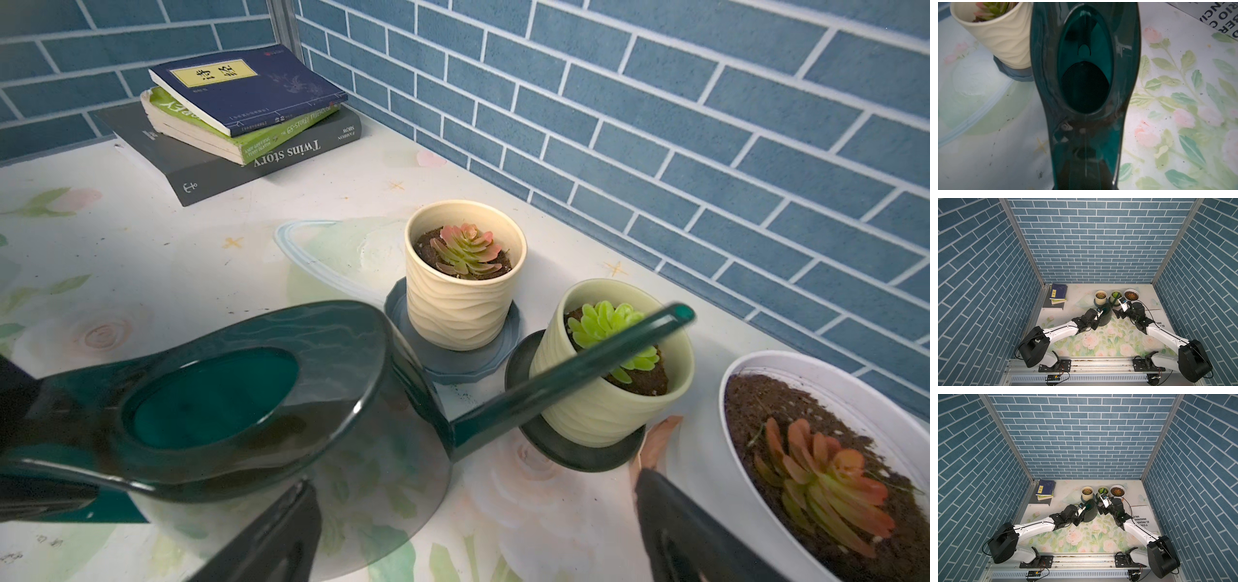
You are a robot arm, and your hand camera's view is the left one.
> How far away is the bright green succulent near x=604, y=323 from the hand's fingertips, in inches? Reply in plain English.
About 7.4 in from the bright green succulent near x=604, y=323.
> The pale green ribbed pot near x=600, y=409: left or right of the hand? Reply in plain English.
It's right for the pale green ribbed pot near x=600, y=409.
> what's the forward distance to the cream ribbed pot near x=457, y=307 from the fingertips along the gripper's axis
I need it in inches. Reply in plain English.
Roughly 6.8 in ahead of the tips.
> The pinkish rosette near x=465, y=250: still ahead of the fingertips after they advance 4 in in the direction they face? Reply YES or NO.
YES.
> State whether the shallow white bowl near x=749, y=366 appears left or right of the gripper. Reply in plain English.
From what I can see, right.
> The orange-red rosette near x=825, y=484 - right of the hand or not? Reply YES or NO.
YES.
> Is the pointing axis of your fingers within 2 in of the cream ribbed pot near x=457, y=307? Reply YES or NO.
YES.
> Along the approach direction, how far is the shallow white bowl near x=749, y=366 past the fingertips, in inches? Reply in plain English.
I'd say 4.7 in.
